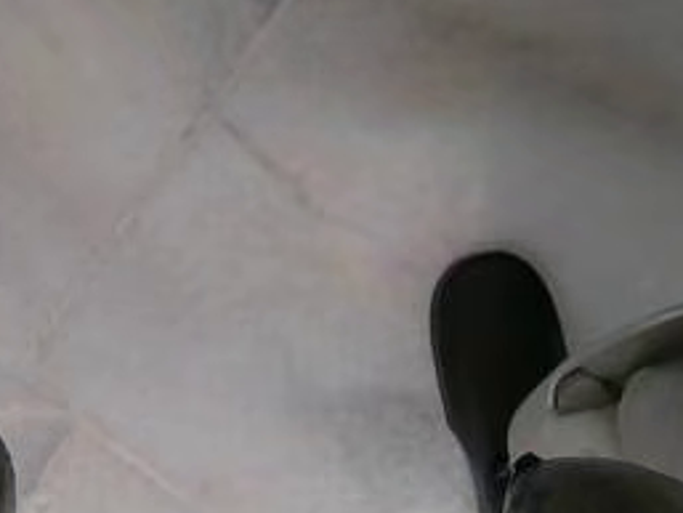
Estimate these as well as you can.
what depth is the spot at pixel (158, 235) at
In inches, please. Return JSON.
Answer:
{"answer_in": 24.9}
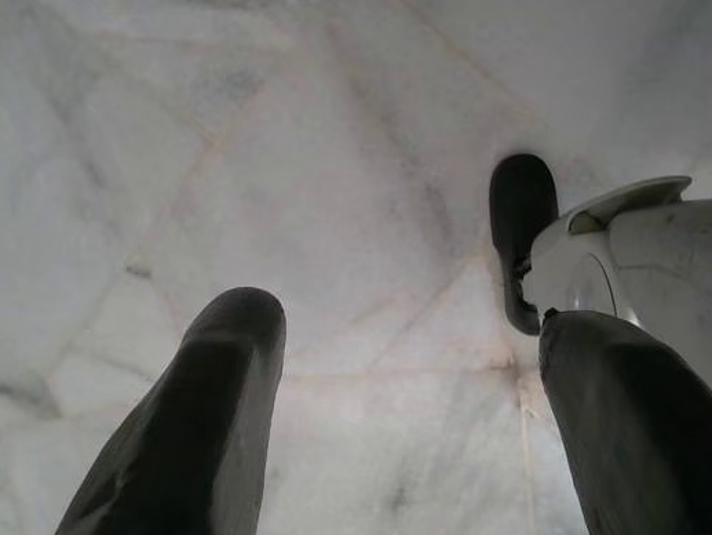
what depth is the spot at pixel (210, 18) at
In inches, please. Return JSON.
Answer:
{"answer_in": 24.5}
